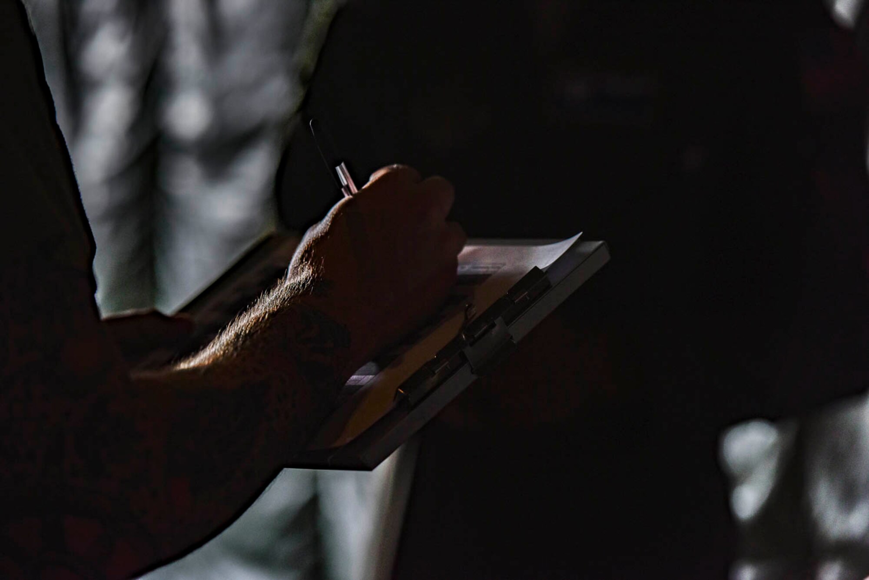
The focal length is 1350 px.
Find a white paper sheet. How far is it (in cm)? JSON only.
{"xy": [437, 333], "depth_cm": 75.7}
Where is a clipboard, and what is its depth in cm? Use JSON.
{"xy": [425, 376], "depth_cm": 71.4}
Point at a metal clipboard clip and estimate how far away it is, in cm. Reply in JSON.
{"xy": [478, 339], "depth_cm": 73.2}
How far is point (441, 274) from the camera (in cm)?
78.8
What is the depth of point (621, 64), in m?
0.928
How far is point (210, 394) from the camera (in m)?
0.690
